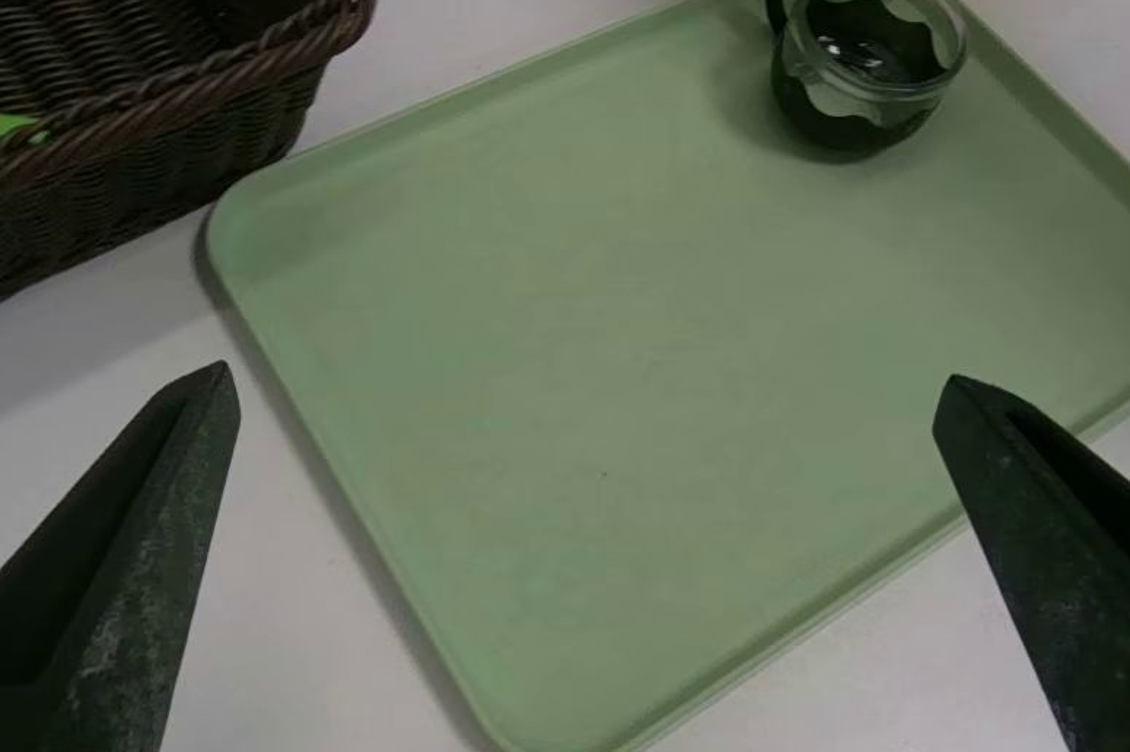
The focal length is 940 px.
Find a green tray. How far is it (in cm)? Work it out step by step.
Position in the image: (613, 319)
Edges: (551, 52), (903, 563)
Size in the image = sqrt((903 - 551)^2 + (563 - 52)^2) = 621 px
True size ≈ 27.2 cm
Distance = focal length * true size / size in the image = 940 * 27.2 / 621 = 41.2 cm
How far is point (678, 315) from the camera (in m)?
0.39
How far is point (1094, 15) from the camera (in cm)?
49.0
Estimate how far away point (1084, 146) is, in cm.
44.0
